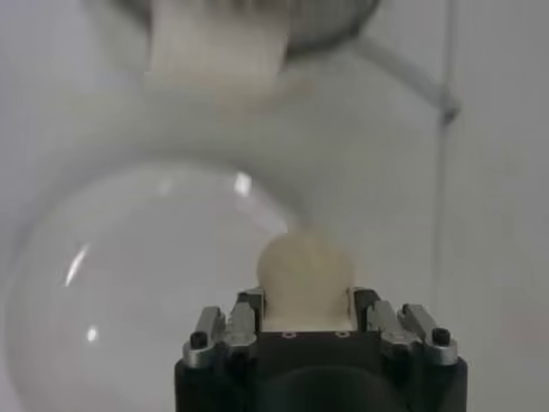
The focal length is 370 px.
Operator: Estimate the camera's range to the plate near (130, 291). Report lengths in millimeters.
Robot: 386 millimeters.
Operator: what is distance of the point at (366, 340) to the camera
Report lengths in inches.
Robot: 6.1 inches.
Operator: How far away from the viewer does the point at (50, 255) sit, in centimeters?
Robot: 36.5 centimeters.
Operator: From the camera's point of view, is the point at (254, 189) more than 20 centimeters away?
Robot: Yes.
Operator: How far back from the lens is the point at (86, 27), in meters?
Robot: 0.388 meters.
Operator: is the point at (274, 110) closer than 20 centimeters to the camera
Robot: No.
